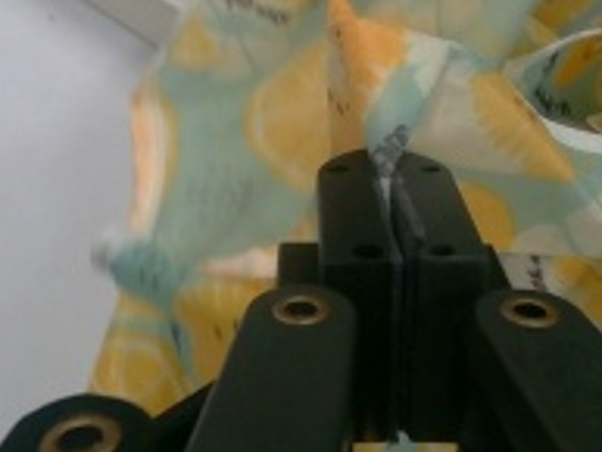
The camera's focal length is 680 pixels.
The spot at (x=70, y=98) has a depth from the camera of 31 centimeters.
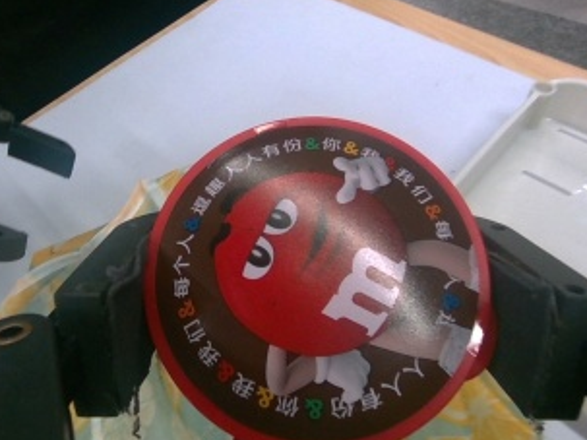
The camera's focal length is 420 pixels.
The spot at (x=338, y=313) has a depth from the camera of 6 centimeters.
